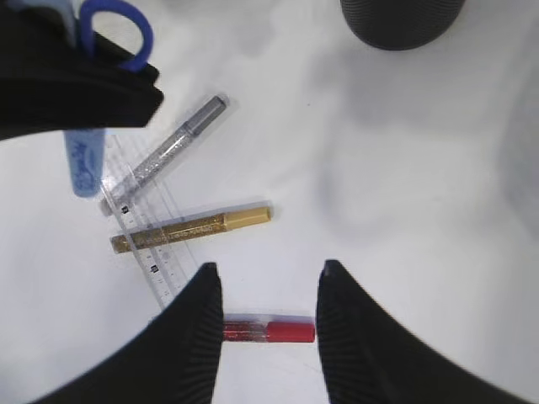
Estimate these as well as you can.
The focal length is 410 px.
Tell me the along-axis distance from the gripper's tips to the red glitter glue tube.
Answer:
Around 5.1 inches
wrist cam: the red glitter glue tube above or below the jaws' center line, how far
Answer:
5.8 inches down
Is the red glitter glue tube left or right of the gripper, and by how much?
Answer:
0.7 inches to the left
